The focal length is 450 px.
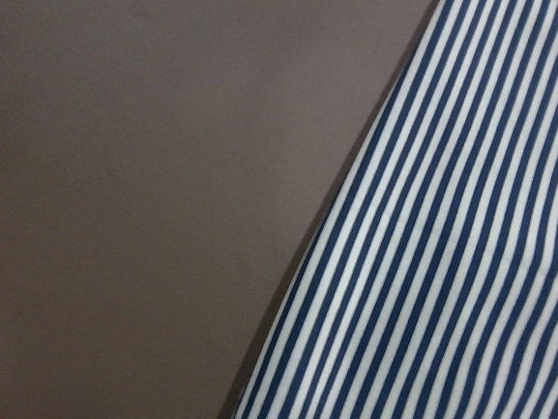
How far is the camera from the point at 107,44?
7.15 inches

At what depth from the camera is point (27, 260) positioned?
0.17 meters

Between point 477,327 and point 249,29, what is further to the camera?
point 249,29

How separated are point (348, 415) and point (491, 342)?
0.185ft

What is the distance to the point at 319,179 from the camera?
0.17 meters

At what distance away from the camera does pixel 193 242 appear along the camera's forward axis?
0.17m

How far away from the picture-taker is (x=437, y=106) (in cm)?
17.3

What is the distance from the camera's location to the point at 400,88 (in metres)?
0.17

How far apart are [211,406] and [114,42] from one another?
145 millimetres

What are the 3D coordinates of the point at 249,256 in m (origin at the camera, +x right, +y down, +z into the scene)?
(-0.011, 0.018, 0.167)

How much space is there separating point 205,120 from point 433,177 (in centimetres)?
9.0

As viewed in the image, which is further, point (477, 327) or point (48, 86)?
point (48, 86)

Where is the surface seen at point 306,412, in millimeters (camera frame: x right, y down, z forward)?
(9, 70, 154)

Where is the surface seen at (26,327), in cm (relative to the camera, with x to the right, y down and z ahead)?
(-9.2, 4.3, 16.5)

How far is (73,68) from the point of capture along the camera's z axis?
0.592 feet

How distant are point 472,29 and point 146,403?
0.616 feet

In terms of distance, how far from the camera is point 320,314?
159 mm

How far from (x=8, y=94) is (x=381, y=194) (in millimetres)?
150

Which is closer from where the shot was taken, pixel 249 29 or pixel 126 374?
pixel 126 374

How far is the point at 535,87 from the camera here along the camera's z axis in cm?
17.5

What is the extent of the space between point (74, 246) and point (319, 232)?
9.1 cm
